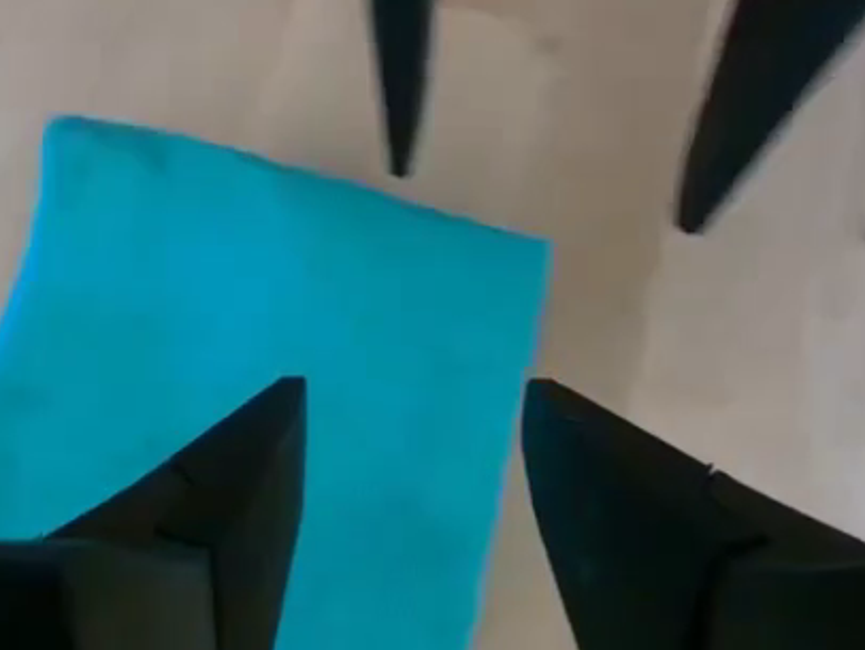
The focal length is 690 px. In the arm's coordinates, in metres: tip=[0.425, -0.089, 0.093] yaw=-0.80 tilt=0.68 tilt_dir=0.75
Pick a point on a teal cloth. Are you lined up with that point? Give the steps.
Teal cloth: at (229, 271)
Spot straight below the gripper: (385, 469)
Error right in the picture: about -0.048 m
Error up in the picture: about 0.059 m
Picture right, in the arm's axes = (cos(yaw), sin(yaw)) = (cos(-0.80), sin(-0.80)) = (0.697, -0.717)
Picture up, in the arm's axes = (-sin(yaw), cos(yaw)) = (0.717, 0.697)
Move = error right * picture right + error up * picture up = -0.048 * (0.697, -0.717) + 0.059 * (0.717, 0.697) = (0.009, 0.076) m
New position = tip + move = (0.425, -0.089) + (0.009, 0.076) = (0.434, -0.013) m
Distance to move = sqrt(0.009^2 + 0.076^2) = 0.077 m
Lined up (within 0.02 m)? 0.077 >= 0.02, so no
